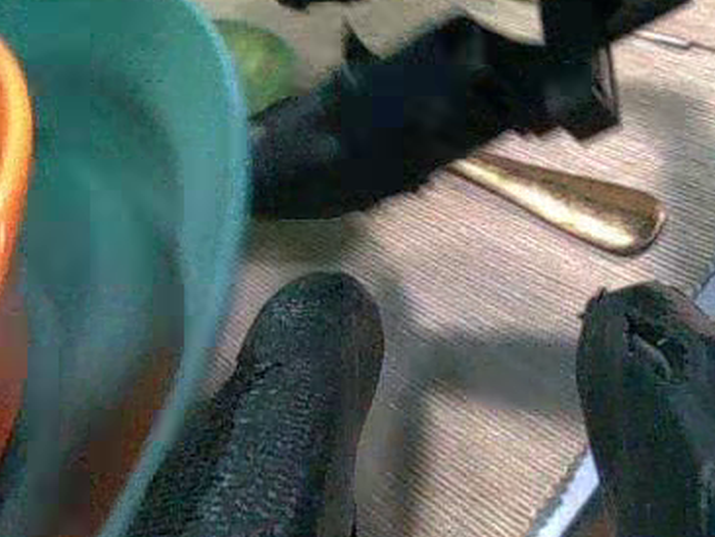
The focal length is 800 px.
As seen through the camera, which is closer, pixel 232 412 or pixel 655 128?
pixel 232 412

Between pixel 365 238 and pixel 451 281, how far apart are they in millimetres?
28

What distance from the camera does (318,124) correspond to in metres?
0.158

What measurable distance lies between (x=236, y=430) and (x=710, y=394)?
0.136 ft

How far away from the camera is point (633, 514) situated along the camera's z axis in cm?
7.6

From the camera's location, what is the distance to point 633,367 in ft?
0.260

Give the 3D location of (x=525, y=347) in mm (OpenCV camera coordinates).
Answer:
(39, 19, 185)

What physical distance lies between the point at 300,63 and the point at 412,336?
0.378 feet

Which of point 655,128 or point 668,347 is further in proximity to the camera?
point 655,128

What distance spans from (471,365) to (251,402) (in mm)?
122

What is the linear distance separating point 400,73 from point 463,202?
73 mm

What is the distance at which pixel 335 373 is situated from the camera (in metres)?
0.074

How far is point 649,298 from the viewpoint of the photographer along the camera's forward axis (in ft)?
0.287

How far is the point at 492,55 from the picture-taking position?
0.451 ft

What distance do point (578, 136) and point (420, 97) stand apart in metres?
0.029

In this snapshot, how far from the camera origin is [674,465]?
0.220 ft

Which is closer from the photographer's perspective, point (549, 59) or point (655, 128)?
point (549, 59)

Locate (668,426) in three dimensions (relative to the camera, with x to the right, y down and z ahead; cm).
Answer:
(2.7, 1.4, 6.9)

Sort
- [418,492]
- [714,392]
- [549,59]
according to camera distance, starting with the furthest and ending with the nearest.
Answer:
[418,492]
[549,59]
[714,392]

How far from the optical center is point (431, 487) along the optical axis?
17.2cm

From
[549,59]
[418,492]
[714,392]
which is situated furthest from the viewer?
[418,492]

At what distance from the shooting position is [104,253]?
0.180m

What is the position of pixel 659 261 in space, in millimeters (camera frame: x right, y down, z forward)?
(73, -1, 189)
